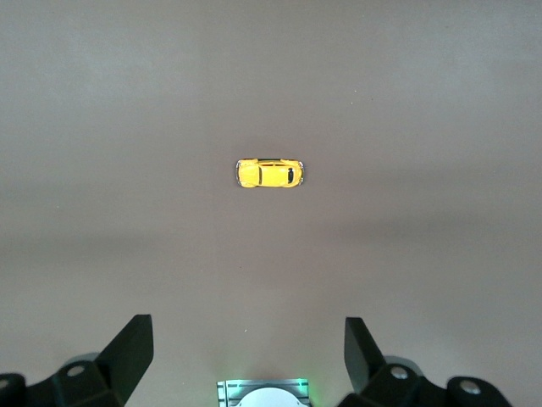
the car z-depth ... 531 millimetres
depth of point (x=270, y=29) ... 503 millimetres
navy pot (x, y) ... navy pot not visible
